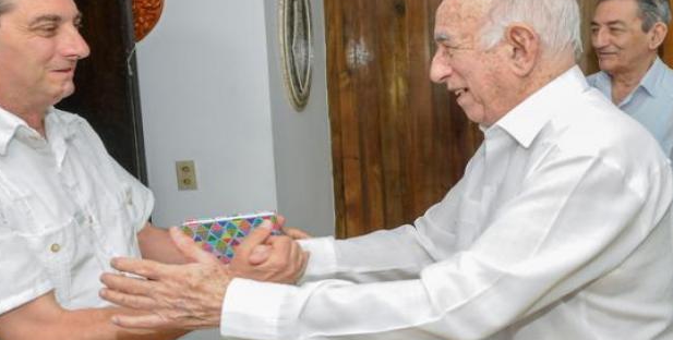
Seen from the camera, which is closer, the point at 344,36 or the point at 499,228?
the point at 499,228

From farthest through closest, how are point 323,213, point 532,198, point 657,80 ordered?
point 323,213
point 657,80
point 532,198

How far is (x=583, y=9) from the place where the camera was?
10.6 ft

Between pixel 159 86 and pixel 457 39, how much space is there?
5.15ft

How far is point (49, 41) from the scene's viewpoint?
1.38 metres

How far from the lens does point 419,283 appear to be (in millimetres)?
1155

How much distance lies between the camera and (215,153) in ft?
8.66

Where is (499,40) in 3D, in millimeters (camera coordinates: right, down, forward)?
(274, -219, 1256)

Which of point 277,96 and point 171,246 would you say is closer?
point 171,246

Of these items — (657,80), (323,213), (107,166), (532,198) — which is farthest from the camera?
(323,213)

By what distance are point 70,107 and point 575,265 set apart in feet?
5.87

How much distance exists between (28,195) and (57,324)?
0.83ft

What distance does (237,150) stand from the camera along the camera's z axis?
2624 mm

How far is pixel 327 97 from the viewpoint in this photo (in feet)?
11.5

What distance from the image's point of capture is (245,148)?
2622 mm

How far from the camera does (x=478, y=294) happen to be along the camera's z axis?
111 centimetres

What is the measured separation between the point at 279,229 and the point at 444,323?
63cm

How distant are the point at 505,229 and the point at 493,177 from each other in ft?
1.03

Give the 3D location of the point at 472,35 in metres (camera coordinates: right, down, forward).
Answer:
(0.23, -0.23, 1.28)

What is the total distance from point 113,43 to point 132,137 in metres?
0.30

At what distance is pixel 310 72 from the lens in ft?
10.2

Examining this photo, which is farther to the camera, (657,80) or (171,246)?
(657,80)

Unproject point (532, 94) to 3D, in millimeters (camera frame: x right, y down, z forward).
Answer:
(340, -132, 1293)
